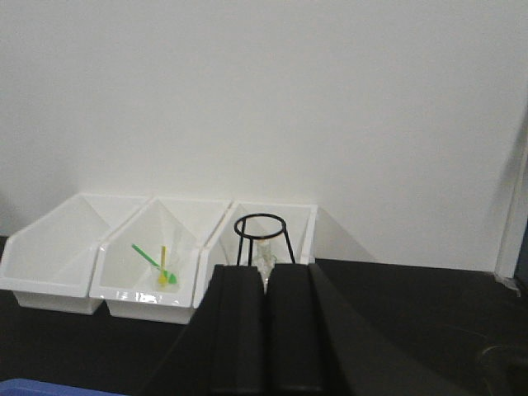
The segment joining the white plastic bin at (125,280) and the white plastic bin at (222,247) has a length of 166 mm.
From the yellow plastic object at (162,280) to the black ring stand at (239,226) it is 158 mm.
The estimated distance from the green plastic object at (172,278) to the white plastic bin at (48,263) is 221 mm.
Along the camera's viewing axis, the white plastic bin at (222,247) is 658 mm out.
